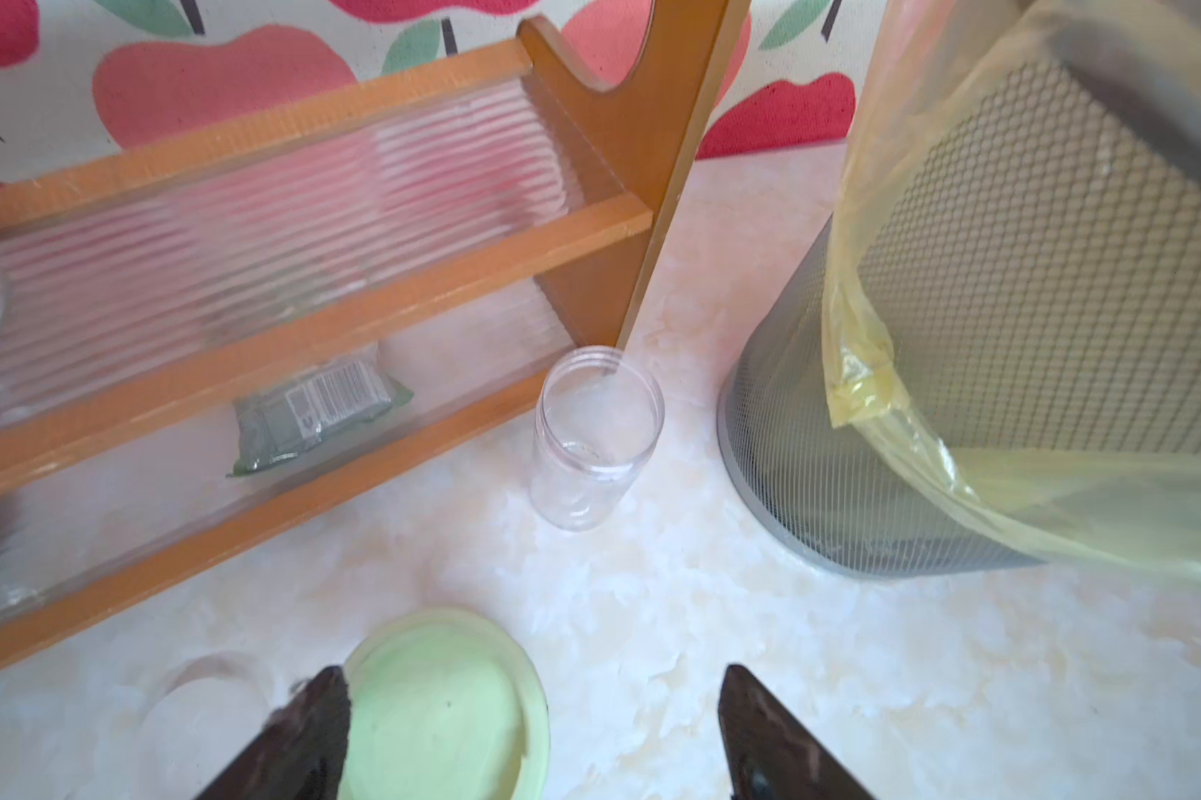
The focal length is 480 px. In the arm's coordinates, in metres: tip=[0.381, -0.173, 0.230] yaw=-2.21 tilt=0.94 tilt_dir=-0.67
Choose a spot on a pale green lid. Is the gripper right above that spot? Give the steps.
Pale green lid: at (442, 781)
Spot straight below the gripper: (526, 682)
Gap right in the picture ≈ -0.026 m
Gap up in the picture ≈ -0.027 m
Picture right, in the arm's axes = (cos(yaw), sin(yaw)) = (cos(-2.21), sin(-2.21)) = (-0.597, -0.803)
Picture up, in the arm's axes = (-sin(yaw), cos(yaw)) = (0.803, -0.597)
Move = gap right × picture right + gap up × picture up = -0.026 × (-0.597, -0.803) + (-0.027) × (0.803, -0.597) = (-0.006, 0.037) m
Target = tip + move = (0.381, -0.173) + (-0.006, 0.037) = (0.375, -0.136) m
Distance to move = √((-0.006)² + 0.037²) = 0.037 m
Lined up (within 0.02 m)? 0.037 ≥ 0.02, so no
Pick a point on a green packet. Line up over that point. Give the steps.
Green packet: at (347, 393)
Spot straight below the gripper: (526, 682)
Gap right in the picture ≈ -0.115 m
Gap up in the picture ≈ 0.154 m
Picture right, in the arm's axes = (cos(yaw), sin(yaw)) = (cos(-2.21), sin(-2.21)) = (-0.597, -0.803)
Picture up, in the arm's axes = (-sin(yaw), cos(yaw)) = (0.803, -0.597)
Move = gap right × picture right + gap up × picture up = -0.115 × (-0.597, -0.803) + 0.154 × (0.803, -0.597) = (0.192, 0.000) m
Target = tip + move = (0.381, -0.173) + (0.192, 0.000) = (0.573, -0.173) m
Distance to move = √(0.192² + 0.000²) = 0.192 m
Already lined up (within 0.02 m)? 0.192 ≥ 0.02, so no
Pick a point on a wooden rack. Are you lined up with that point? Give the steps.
Wooden rack: at (98, 419)
Spot straight below the gripper: (526, 682)
Gap right in the picture ≈ -0.158 m
Gap up in the picture ≈ 0.080 m
Picture right, in the arm's axes = (cos(yaw), sin(yaw)) = (cos(-2.21), sin(-2.21)) = (-0.597, -0.803)
Picture up, in the arm's axes = (-sin(yaw), cos(yaw)) = (0.803, -0.597)
Move = gap right × picture right + gap up × picture up = -0.158 × (-0.597, -0.803) + 0.080 × (0.803, -0.597) = (0.159, 0.079) m
Target = tip + move = (0.381, -0.173) + (0.159, 0.079) = (0.540, -0.094) m
Distance to move = √(0.159² + 0.079²) = 0.178 m
Lined up (within 0.02 m)? 0.178 ≥ 0.02, so no
